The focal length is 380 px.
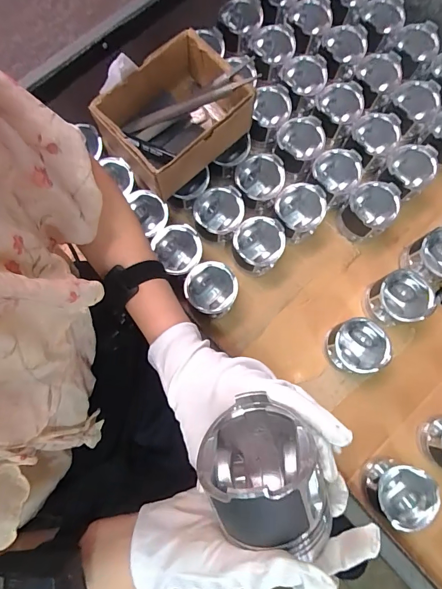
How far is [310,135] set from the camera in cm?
67.0

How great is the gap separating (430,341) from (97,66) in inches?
28.00

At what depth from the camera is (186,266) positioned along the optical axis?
0.606 m

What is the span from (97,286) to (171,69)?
49.0cm

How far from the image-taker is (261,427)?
300mm

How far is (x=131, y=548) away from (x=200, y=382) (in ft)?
0.430

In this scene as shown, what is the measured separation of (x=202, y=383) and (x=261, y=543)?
0.382 ft

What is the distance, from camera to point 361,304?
26.43 inches

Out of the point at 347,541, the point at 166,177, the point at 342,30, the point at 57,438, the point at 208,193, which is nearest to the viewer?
the point at 347,541

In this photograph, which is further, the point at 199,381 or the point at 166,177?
the point at 166,177

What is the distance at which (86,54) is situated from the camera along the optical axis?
1.834 ft

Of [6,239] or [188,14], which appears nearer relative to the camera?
[6,239]

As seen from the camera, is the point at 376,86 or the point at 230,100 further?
the point at 376,86

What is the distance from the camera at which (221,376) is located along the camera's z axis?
1.028ft

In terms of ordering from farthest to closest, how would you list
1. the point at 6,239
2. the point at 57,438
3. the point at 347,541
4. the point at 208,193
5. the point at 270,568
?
the point at 208,193 → the point at 57,438 → the point at 347,541 → the point at 270,568 → the point at 6,239

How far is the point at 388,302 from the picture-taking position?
2.010 feet

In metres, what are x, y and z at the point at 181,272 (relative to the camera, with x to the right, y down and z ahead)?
(-0.063, -0.035, 0.599)

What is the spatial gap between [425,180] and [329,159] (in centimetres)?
16.5

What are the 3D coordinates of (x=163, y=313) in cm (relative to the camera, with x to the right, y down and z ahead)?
(-5.5, 1.8, 35.7)

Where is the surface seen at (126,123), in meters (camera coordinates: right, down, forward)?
(-0.152, -0.275, 0.601)

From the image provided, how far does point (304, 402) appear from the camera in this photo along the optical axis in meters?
0.288

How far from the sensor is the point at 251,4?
2.324ft

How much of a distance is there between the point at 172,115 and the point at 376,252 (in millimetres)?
427
